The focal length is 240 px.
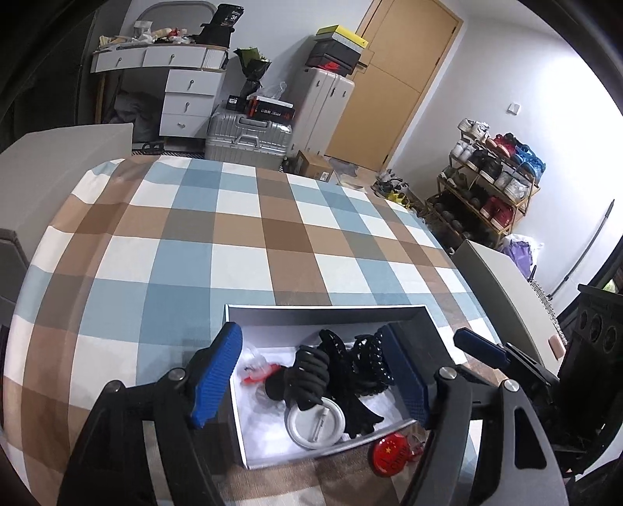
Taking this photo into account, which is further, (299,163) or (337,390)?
(299,163)

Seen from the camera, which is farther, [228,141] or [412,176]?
[412,176]

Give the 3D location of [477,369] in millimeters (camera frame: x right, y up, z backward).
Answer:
(242, -151, -266)

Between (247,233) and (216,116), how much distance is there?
3.735 ft

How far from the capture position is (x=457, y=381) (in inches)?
2.56

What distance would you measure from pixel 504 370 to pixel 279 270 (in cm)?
25.0

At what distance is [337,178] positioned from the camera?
5.720ft

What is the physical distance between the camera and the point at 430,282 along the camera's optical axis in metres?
0.373

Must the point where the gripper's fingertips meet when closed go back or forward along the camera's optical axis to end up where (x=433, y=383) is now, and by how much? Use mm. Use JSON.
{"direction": "back", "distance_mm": 63}

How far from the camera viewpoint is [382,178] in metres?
2.002

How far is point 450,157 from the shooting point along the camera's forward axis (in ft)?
4.512

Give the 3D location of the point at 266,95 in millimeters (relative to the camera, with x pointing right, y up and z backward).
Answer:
(-304, 1135, -1276)

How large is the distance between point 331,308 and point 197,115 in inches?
61.57

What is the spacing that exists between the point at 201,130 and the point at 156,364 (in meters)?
1.558

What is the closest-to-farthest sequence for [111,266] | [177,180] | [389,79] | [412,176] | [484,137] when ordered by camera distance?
1. [111,266]
2. [177,180]
3. [484,137]
4. [389,79]
5. [412,176]

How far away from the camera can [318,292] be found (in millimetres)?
264

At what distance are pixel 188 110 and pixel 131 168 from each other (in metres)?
1.242

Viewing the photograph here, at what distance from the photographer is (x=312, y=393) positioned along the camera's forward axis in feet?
0.461

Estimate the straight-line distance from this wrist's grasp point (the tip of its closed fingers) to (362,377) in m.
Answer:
0.076

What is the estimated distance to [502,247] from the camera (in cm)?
112.3

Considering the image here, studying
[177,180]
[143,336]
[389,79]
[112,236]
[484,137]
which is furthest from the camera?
[389,79]

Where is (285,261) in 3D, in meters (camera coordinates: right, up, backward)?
(-0.031, 0.005, -0.280)

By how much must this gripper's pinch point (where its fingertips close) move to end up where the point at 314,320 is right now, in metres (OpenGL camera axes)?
(0.002, -0.005, -0.045)

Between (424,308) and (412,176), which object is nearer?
(424,308)

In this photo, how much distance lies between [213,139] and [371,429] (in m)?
1.391

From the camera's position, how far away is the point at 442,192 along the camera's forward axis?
158.9 cm

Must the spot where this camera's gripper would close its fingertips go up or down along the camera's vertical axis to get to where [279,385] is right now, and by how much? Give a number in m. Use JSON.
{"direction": "down", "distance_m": 0.052}
